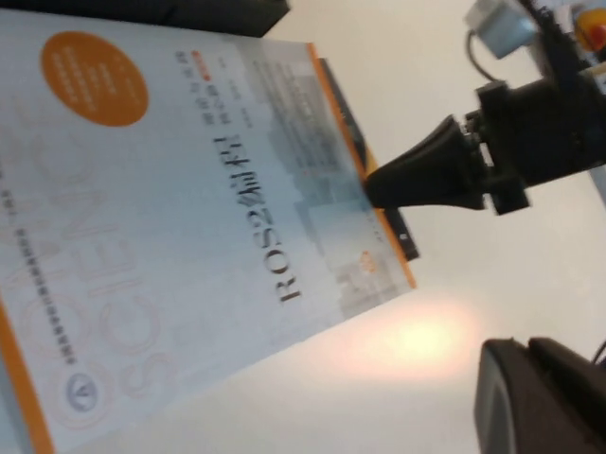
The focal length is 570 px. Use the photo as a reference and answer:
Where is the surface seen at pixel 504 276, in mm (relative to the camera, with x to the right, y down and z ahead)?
(216, 44, 607)

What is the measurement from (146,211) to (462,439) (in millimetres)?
327

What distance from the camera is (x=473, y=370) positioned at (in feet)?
1.66

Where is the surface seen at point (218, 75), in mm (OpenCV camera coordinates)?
(-49, -95, 342)

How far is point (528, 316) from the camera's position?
0.61 m

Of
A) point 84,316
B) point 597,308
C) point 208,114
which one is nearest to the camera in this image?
point 84,316

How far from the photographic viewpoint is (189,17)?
1.098 feet

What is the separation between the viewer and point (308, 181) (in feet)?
1.19

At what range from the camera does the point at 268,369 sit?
351 mm

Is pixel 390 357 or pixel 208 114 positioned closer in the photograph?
pixel 208 114

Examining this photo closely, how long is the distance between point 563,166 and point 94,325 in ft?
0.89

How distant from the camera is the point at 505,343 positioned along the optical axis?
0.352 feet

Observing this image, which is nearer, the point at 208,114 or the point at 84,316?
the point at 84,316

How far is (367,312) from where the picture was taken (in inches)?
17.15

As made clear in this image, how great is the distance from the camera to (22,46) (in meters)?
0.26

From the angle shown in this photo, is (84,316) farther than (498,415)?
Yes

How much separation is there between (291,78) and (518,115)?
147mm

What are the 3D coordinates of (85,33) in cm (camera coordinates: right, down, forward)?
(-10.7, -10.1, 28.9)

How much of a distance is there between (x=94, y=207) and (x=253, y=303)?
9.4 cm

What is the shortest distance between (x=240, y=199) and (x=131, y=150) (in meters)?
0.07

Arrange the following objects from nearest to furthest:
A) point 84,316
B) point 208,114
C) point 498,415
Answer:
point 498,415, point 84,316, point 208,114

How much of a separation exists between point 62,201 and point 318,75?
22.4 centimetres

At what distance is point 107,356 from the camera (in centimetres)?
24.1
